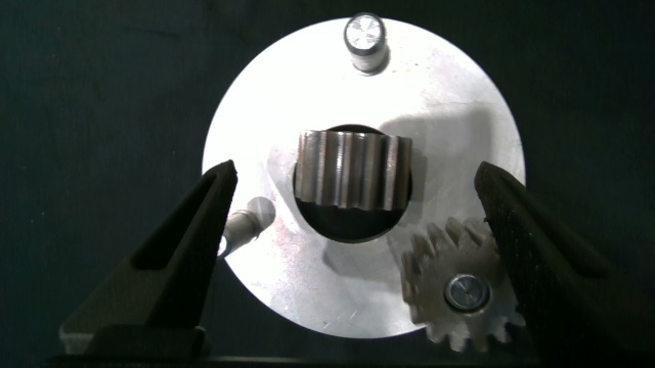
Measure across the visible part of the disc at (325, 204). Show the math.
True size ≈ 13.5 cm
Opposite edges: (258, 299), (444, 40)
Size in pixels = √((444 − 258)² + (299 − 40)²) = 319 px
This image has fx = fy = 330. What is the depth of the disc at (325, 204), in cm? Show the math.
Distance from the camera = focal length × true size ÷ size in pixels = 330 × 13.5 ÷ 319 = 14.0 cm
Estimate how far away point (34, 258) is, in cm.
18.0
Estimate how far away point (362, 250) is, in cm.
14.1
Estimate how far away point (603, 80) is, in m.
0.127
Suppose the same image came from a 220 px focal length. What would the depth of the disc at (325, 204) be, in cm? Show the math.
Distance from the camera = focal length × true size ÷ size in pixels = 220 × 13.5 ÷ 319 = 9.3 cm
